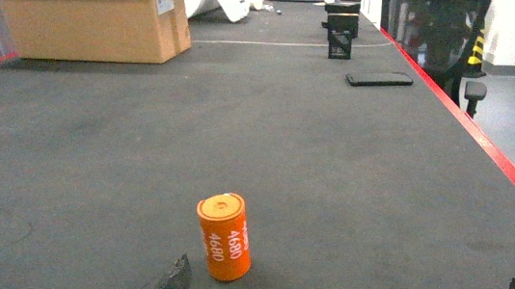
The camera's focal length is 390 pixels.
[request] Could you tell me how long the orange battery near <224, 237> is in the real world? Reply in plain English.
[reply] 8.9 centimetres end to end.
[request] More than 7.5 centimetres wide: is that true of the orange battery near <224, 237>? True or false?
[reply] False
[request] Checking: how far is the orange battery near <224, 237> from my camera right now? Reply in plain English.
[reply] About 36.3 centimetres from the camera.
